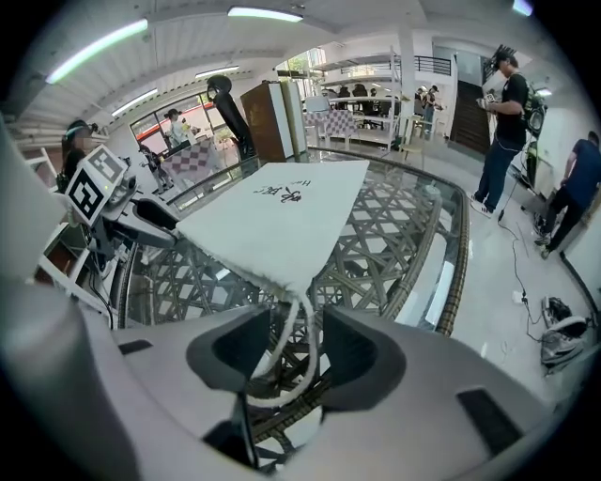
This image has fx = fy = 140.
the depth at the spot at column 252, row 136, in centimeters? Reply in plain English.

The distance from the camera to the spot at column 252, row 136 is 41.5 cm.

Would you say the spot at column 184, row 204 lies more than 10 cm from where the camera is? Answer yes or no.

Yes

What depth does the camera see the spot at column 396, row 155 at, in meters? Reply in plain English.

The spot at column 396, row 155 has a depth from the camera of 2.126 m.

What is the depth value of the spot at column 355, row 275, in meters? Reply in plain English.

The spot at column 355, row 275 has a depth from the camera of 0.136 m.

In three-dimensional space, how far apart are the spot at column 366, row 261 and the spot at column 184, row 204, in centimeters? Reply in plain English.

As the crow flies, the spot at column 366, row 261 to the spot at column 184, row 204 is 45.5 cm.

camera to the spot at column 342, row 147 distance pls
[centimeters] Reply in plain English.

The spot at column 342, row 147 has a depth from the camera of 266.1 cm.

